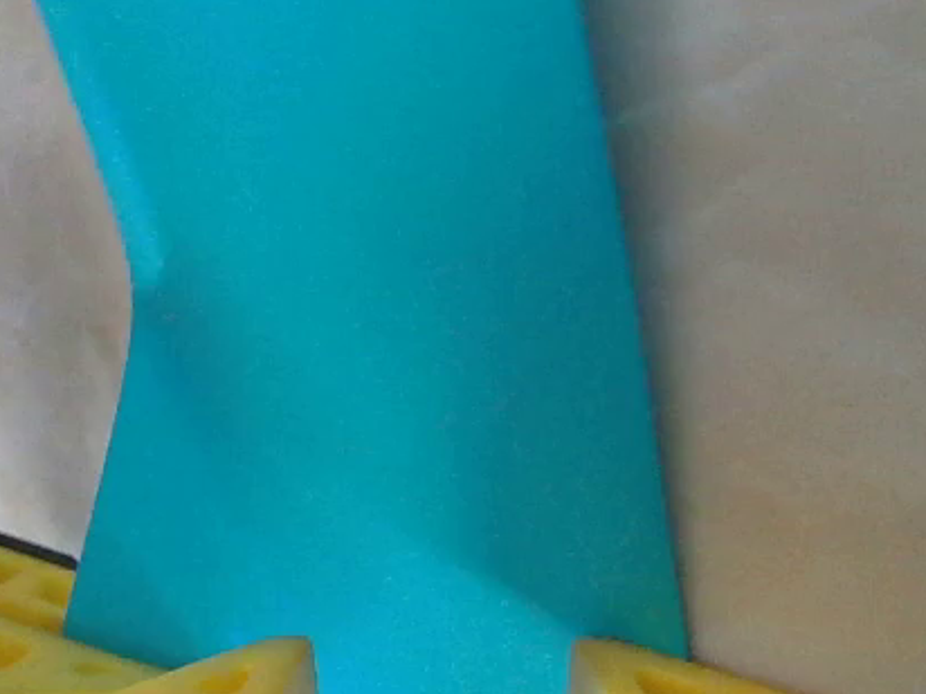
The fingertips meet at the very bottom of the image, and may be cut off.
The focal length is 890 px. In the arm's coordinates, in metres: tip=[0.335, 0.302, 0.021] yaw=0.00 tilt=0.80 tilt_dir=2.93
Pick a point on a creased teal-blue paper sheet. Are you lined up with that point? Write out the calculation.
Creased teal-blue paper sheet: at (383, 445)
Where the gripper would land if lowered straight down: (504, 647)
Error right in the picture ≈ -0.018 m
Error up in the picture ≈ 0.020 m
Picture right, in the arm's axes = (cos(yaw), sin(yaw)) = (cos(0.00), sin(0.00)) = (1.000, 0.000)
Picture up, in the arm's axes = (-sin(yaw), cos(yaw)) = (0.000, 1.000)
Move = error right × picture right + error up × picture up = -0.018 × (1.000, 0.000) + 0.020 × (0.000, 1.000) = (-0.018, 0.020) m
New position = tip + move = (0.335, 0.302) + (-0.018, 0.020) = (0.317, 0.322) m
Length of the move = √((-0.018)² + 0.020²) = 0.027 m
Lined up (within 0.02 m)? 0.027 ≥ 0.02, so no
